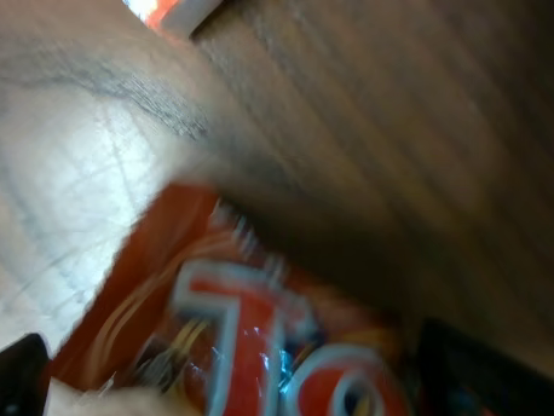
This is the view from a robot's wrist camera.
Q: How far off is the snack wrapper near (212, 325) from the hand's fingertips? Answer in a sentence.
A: The Euclidean distance from the gripper fingertips to the snack wrapper near (212, 325) is 1.9 centimetres.
